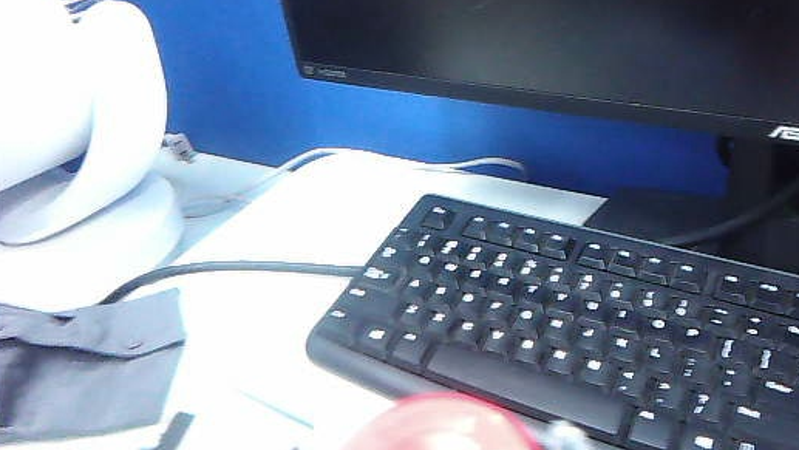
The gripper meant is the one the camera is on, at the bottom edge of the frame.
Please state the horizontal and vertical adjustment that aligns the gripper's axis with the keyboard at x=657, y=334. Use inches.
Move 3.6 inches right and 7.6 inches down.
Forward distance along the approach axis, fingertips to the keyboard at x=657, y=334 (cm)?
The keyboard at x=657, y=334: 22.1 centimeters.
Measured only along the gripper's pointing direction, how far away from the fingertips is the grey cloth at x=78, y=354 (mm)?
232 millimeters more.
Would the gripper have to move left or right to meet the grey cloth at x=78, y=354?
The grey cloth at x=78, y=354? left.
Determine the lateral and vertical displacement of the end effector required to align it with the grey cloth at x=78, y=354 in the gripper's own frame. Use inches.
Move 9.5 inches left and 8.9 inches down.
